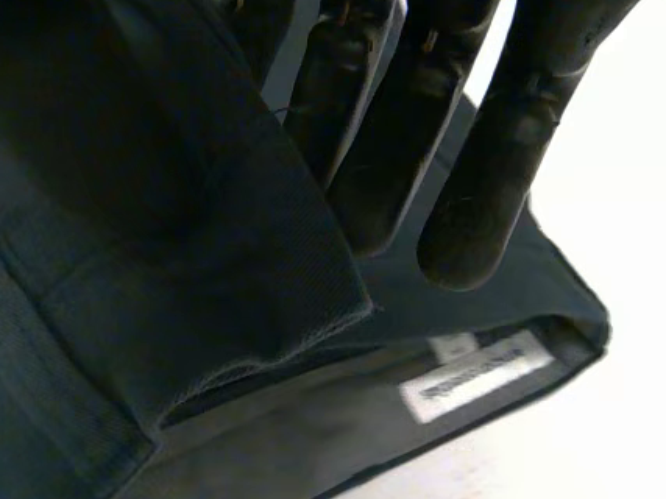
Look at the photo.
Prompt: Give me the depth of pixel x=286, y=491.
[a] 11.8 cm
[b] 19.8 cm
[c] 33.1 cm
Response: b

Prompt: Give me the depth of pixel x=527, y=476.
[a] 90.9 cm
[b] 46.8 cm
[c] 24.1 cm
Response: c

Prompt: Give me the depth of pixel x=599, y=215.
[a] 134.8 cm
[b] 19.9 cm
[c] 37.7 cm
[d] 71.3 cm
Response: c

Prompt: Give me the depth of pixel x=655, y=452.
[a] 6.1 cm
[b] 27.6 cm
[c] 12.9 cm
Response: b

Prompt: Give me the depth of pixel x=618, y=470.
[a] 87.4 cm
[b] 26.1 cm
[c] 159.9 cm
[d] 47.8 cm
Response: b

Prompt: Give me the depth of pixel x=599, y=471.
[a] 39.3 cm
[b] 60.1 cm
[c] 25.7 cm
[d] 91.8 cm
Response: c

